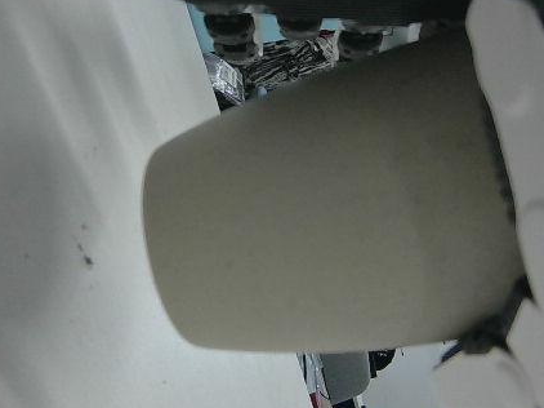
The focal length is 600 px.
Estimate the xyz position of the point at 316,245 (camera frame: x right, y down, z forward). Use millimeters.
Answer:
(8, 8, 110)

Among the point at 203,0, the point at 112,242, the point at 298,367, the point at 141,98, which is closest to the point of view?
the point at 203,0

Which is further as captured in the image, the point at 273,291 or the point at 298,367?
the point at 298,367

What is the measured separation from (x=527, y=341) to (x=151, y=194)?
80 mm

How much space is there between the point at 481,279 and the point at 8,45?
0.517ft

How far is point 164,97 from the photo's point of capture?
1.140ft

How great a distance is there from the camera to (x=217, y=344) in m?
0.133

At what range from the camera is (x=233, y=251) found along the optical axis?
0.118 metres

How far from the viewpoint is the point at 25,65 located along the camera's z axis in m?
0.194

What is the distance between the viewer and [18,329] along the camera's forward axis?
0.162 metres

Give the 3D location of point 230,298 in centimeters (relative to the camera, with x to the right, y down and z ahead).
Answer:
(-0.8, 1.9, 12.1)

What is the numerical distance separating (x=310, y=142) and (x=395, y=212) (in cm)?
2.1

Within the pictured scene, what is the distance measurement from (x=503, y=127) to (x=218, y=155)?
60mm

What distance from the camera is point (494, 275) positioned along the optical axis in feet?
0.333

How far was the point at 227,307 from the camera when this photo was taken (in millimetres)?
122

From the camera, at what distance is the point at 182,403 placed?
0.271m

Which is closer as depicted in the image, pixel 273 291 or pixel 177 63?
pixel 273 291

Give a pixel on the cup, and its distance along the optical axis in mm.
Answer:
(337, 212), 108 mm
